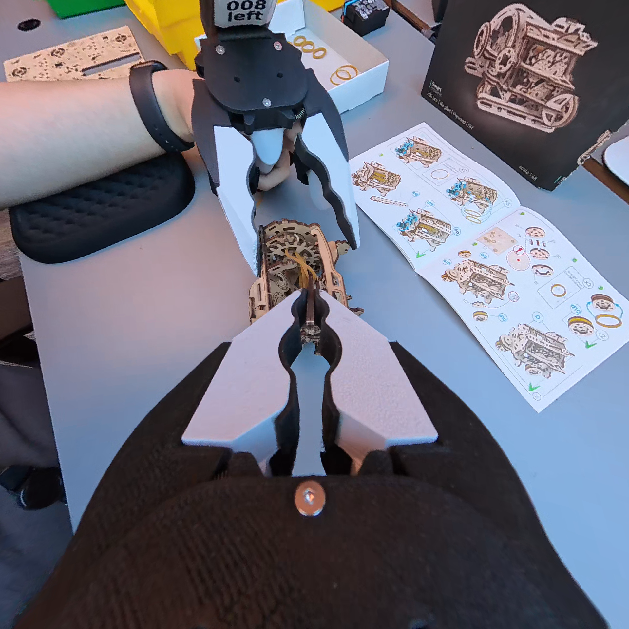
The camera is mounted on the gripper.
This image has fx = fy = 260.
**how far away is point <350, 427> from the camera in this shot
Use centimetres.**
6.8 centimetres

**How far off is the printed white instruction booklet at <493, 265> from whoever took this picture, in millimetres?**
252 millimetres

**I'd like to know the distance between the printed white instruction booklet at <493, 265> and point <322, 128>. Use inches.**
7.7 inches

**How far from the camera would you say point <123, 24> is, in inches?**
16.4 inches

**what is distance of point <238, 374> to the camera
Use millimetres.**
82 millimetres

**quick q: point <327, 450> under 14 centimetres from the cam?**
no

